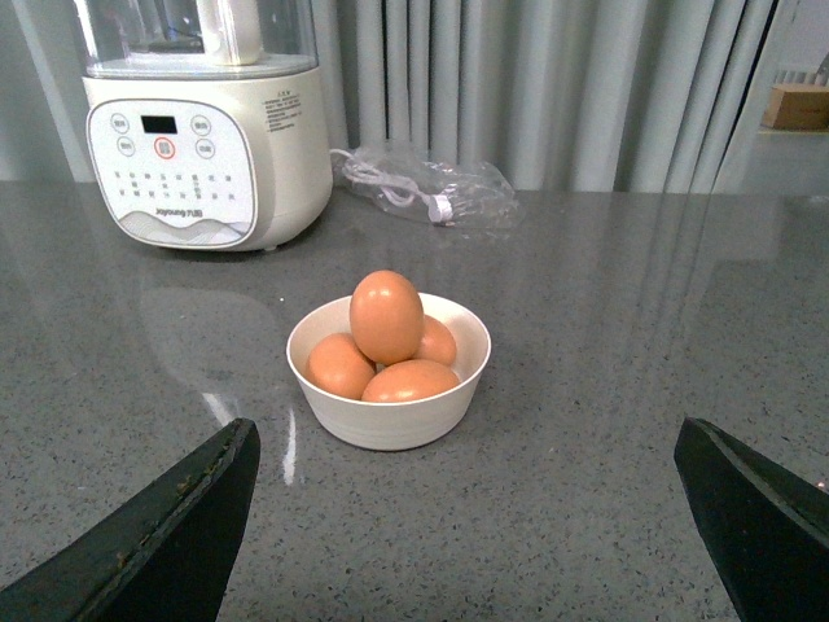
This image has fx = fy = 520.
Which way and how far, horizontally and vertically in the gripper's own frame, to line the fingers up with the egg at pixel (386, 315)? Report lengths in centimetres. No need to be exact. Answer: Left 2 cm and down 7 cm.
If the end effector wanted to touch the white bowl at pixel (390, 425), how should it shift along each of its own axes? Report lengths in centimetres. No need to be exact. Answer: Left 2 cm, down 12 cm and forward 13 cm.
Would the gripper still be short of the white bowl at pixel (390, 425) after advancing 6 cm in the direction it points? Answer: Yep.
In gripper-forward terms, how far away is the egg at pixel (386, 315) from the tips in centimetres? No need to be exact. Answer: 17 cm.
